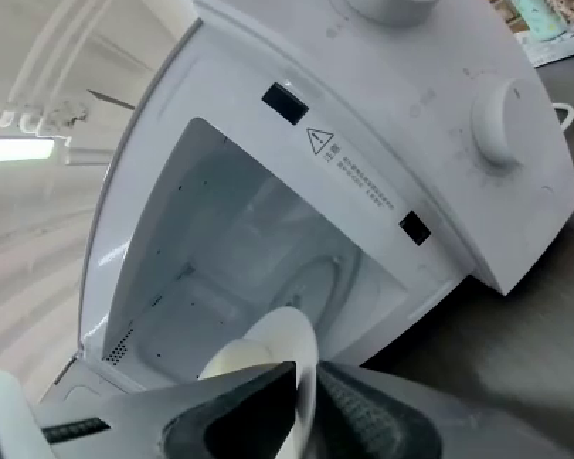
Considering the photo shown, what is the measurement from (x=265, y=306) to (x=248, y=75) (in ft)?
1.198

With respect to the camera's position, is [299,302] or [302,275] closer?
[299,302]

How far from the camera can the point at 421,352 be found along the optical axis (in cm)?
13.4

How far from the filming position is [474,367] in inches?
3.62

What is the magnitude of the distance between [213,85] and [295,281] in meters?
0.291

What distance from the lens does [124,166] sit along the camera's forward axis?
115 millimetres

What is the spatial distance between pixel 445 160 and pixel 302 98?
2.87 inches

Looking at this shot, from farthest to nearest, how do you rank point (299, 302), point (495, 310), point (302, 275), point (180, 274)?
point (180, 274)
point (302, 275)
point (299, 302)
point (495, 310)

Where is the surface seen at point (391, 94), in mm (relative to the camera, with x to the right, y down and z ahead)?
(38, -53, 70)

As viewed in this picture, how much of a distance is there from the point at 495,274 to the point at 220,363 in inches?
7.46

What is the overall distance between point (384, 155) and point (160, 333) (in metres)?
0.348

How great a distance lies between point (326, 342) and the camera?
178 mm

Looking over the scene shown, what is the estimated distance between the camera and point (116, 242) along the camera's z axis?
131mm

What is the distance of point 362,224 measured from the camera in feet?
0.391

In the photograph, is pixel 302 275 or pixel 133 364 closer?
pixel 133 364

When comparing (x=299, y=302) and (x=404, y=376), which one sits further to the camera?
(x=299, y=302)

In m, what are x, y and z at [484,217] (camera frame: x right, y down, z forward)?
(0.095, -0.009, 0.080)

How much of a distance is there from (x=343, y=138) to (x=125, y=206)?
137 mm

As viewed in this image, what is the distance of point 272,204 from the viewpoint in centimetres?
38.6

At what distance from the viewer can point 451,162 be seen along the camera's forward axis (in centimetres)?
7.5

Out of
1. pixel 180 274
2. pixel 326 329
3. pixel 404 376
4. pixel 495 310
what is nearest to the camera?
pixel 495 310

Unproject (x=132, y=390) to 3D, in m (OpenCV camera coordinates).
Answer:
(-0.187, 0.180, 0.180)

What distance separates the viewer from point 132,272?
0.153m
